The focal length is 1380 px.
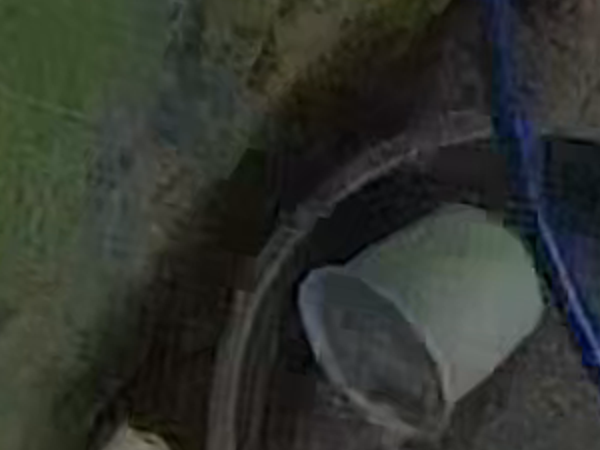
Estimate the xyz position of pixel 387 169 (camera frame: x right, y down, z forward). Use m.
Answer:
(0.060, -0.038, 0.952)

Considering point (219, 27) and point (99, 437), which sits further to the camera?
point (99, 437)

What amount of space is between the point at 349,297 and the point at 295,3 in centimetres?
20.5

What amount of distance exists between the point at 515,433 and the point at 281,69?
315 millimetres

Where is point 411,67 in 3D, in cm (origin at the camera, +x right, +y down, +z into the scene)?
(7.4, -10.4, 91.9)

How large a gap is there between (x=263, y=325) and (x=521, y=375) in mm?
190

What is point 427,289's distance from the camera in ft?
3.126

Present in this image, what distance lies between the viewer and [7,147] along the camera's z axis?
2.982 feet

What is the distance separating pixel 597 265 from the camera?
94.8cm

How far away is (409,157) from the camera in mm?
950

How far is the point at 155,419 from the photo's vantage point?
0.989m

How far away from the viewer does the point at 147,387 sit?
0.981 m

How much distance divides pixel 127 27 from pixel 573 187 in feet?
1.042

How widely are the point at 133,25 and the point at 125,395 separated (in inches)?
10.57

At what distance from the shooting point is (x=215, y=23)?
34.30 inches

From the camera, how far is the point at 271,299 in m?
0.943

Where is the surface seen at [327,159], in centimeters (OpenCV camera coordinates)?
(1.9, -4.5, 94.2)

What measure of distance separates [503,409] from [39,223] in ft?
1.149

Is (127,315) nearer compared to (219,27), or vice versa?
(219,27)

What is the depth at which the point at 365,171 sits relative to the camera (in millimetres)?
951

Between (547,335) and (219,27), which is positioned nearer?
(219,27)
